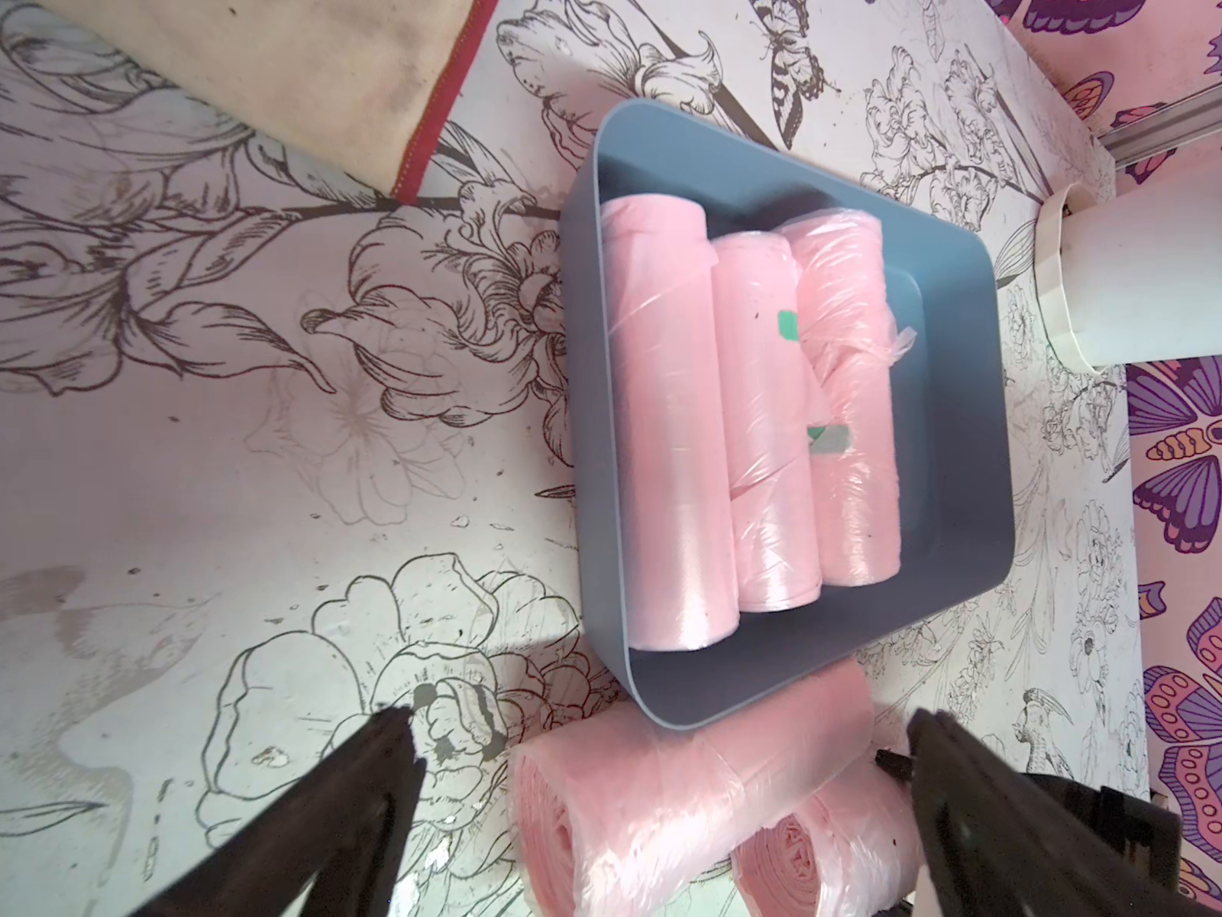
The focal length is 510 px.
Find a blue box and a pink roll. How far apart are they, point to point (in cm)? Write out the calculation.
Blue box: at (657, 150), depth ≈ 17.9 cm
Pink roll: at (638, 800), depth ≈ 14.2 cm
Gap in the image plane ≈ 18.8 cm
Depth gap = 17.9 - 14.2 = 3.7 cm
Distance = sqrt(gap in the image plane^2 + depth gap^2) = sqrt(18.8^2 + 3.7^2) = 19.2 cm
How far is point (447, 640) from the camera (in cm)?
15.8
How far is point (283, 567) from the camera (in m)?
0.135
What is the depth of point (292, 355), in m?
0.139
